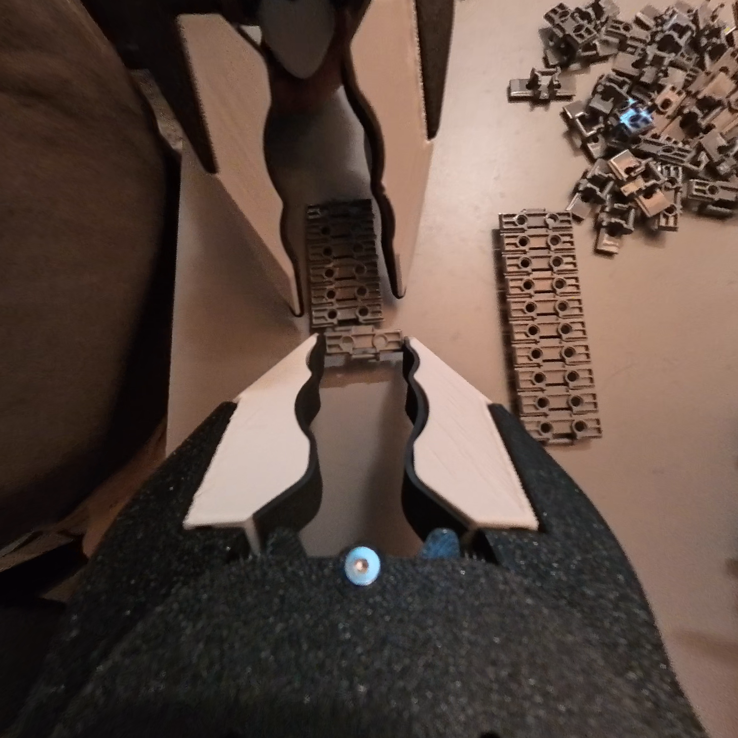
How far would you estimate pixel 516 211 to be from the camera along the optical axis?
0.573ft

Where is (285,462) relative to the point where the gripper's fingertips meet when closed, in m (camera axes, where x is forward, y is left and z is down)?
(-0.078, 0.020, 0.037)

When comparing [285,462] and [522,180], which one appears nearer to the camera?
[285,462]

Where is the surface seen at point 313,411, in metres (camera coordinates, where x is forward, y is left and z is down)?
(0.107, 0.019, 0.015)

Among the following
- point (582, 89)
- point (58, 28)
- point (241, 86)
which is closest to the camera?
point (241, 86)

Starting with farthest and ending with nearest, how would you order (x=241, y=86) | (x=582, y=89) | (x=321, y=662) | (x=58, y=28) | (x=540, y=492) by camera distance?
(x=582, y=89)
(x=58, y=28)
(x=241, y=86)
(x=540, y=492)
(x=321, y=662)

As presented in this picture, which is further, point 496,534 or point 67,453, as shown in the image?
point 67,453

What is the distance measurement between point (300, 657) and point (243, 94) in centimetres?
14.8

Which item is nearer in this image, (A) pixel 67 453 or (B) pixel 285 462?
(B) pixel 285 462

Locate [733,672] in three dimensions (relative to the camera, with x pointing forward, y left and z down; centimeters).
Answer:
(13.7, -16.2, 13.4)

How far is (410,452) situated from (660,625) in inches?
6.58

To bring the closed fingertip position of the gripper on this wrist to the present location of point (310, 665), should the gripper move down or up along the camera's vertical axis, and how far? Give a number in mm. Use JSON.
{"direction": "down", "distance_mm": 54}

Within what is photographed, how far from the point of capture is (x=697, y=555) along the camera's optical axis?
14.5cm

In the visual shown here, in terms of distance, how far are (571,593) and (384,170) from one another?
13.7cm

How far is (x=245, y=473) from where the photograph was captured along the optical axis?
0.236 feet

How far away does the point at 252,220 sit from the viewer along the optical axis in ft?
0.401

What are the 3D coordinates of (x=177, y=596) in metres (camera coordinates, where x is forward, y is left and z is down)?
(0.049, 0.030, 0.036)

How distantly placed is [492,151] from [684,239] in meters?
0.115

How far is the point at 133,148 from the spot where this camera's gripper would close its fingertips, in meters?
0.178

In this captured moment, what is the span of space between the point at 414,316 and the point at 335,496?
0.333 ft

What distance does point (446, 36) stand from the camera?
0.105 m

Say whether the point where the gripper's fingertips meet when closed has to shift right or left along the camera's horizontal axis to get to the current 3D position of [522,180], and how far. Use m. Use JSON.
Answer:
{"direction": "right", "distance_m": 0.088}

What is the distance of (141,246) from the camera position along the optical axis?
0.179m

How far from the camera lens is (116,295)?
0.552 feet

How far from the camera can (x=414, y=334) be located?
16.6 centimetres

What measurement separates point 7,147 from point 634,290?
0.307m

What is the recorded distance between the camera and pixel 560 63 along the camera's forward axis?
0.185m
